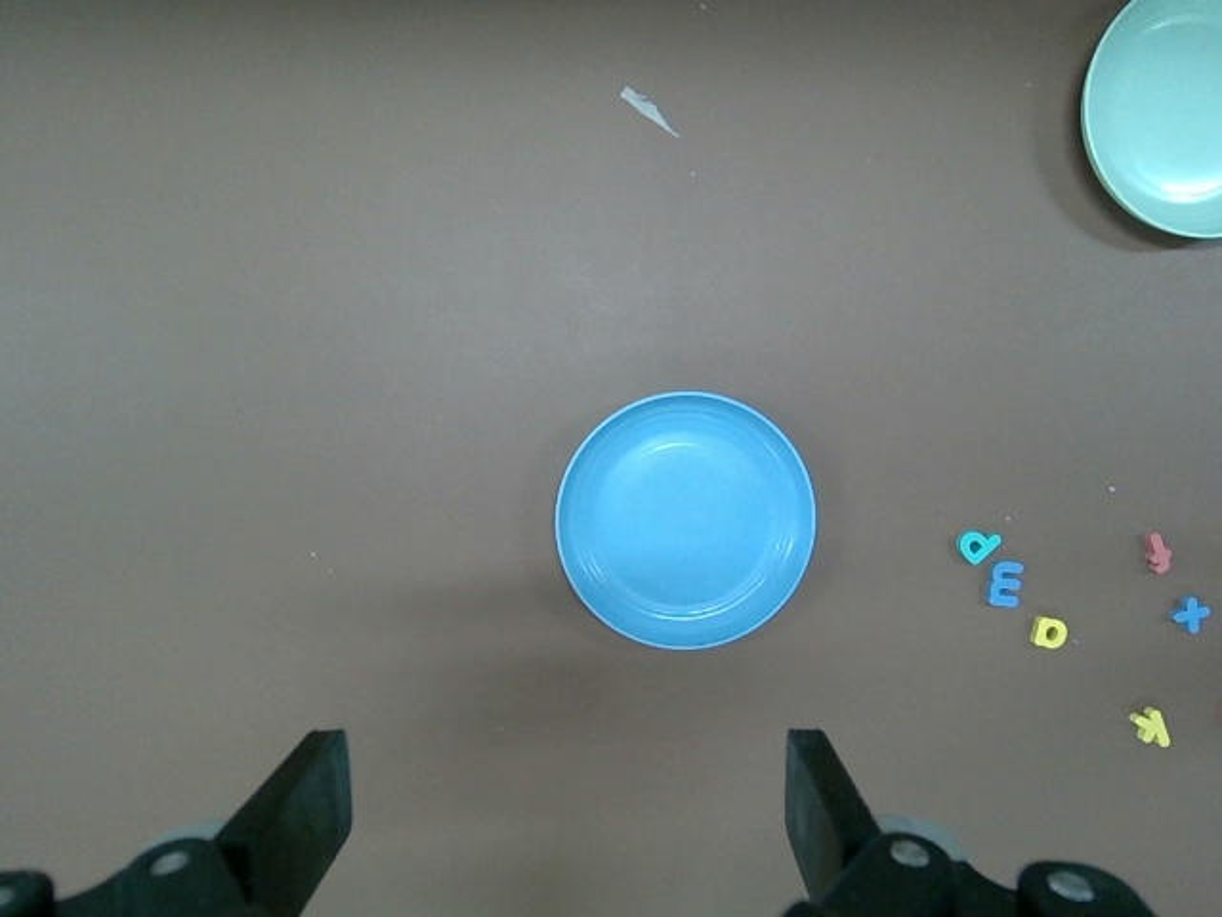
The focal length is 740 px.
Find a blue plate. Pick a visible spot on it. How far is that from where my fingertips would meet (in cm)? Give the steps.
Where the fingertips would meet: pixel (570, 746), depth ≈ 16.4 cm
Blue plate: pixel (684, 507), depth ≈ 57.9 cm
Forward = object depth - fingertip depth = 57.9 - 16.4 = 41.5 cm
Right of the fingertips ≈ 6.3 cm
Down from the fingertips ≈ -3.1 cm
Distance = √(forward² + right² + down²) = √(41.5² + 6.3² + (-3.1)²) = 42.1 cm
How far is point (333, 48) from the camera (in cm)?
54.7
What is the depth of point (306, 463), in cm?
57.2
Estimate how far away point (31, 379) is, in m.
0.561
